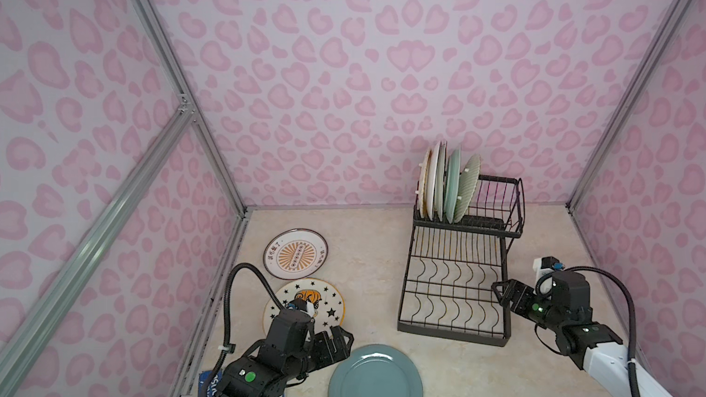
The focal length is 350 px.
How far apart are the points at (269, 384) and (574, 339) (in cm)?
51.5
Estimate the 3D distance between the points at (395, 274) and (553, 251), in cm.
51.1
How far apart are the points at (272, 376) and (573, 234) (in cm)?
102.5
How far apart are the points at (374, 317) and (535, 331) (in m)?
0.418
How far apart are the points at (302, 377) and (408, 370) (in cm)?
30.7
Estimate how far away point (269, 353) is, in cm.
57.6
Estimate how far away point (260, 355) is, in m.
0.580
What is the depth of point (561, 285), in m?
0.656
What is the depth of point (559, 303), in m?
0.666
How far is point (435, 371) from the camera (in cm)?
86.5
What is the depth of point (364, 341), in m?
0.916
